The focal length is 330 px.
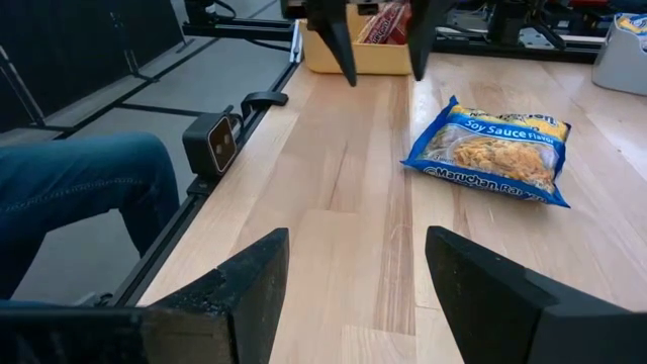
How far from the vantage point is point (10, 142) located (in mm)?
1811

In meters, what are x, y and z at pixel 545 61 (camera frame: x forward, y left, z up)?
(0.588, -0.401, 0.224)

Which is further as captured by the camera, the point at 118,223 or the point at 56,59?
the point at 56,59

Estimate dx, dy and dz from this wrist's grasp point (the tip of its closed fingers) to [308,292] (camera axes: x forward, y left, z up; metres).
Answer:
(0.116, 0.022, -0.056)

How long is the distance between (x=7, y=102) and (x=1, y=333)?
251.3cm

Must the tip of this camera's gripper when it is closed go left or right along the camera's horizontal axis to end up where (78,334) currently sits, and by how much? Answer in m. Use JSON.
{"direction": "left", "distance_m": 0.038}

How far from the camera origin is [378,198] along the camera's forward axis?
300mm

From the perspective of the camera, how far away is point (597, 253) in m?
0.255

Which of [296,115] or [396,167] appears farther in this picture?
[296,115]

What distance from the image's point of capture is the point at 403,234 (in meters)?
0.268

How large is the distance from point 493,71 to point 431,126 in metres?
0.299

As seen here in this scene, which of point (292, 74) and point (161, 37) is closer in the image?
point (292, 74)

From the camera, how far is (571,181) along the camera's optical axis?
1.061 ft

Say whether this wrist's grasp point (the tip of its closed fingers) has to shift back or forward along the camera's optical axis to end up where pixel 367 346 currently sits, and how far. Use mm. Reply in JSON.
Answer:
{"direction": "forward", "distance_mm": 89}

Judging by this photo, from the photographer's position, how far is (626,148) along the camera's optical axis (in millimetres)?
371

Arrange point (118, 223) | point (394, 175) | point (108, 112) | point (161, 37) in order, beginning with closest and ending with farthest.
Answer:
point (394, 175) → point (118, 223) → point (108, 112) → point (161, 37)

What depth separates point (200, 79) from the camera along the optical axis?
101.17 inches

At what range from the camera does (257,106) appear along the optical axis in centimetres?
43.9

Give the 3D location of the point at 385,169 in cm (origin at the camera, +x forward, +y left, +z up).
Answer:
(33.4, -6.2, 1.5)

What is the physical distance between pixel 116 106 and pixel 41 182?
1.925m

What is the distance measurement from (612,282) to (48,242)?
1629 millimetres

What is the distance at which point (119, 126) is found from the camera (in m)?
1.989

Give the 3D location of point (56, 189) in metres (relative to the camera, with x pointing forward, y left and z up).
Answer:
(0.594, 0.494, -0.010)

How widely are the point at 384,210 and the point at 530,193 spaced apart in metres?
0.125

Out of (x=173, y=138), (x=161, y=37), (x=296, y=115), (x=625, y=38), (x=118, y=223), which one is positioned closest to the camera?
(x=296, y=115)

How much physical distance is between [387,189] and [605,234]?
0.600 feet

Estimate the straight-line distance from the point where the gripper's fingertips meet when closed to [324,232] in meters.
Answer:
0.161
